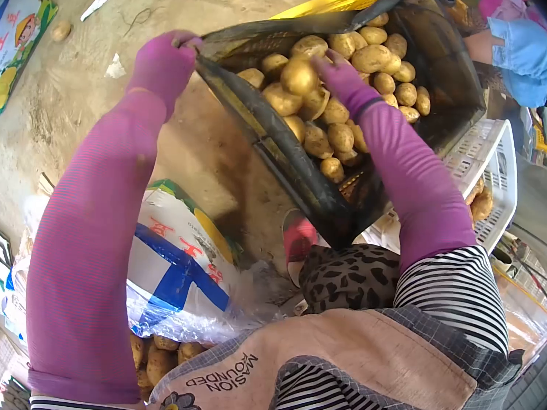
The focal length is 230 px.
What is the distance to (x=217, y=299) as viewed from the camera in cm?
31.0

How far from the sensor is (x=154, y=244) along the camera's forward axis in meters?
0.27

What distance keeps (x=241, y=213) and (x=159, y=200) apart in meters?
0.25

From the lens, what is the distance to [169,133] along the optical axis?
1.613 feet

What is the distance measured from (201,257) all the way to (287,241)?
11.72 inches

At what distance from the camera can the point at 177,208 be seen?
39.3 centimetres

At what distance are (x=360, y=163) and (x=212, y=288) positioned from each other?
42.8 cm

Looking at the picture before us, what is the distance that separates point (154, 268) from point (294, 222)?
397 millimetres

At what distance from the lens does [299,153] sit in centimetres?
31.3

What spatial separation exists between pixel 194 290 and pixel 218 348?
0.284 feet

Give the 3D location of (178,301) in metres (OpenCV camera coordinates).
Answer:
(-0.110, 0.113, 0.230)

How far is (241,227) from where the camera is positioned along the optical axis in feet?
1.95

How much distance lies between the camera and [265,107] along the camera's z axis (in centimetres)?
28.6

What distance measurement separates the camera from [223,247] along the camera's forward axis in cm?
45.9

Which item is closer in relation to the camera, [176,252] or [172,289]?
[172,289]

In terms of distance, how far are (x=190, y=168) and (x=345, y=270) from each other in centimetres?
42.3

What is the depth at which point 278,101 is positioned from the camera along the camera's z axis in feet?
1.30

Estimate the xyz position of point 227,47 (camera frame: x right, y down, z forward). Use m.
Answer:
(-0.062, -0.229, 0.262)

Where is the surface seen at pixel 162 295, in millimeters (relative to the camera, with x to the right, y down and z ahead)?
(-127, 103, 221)
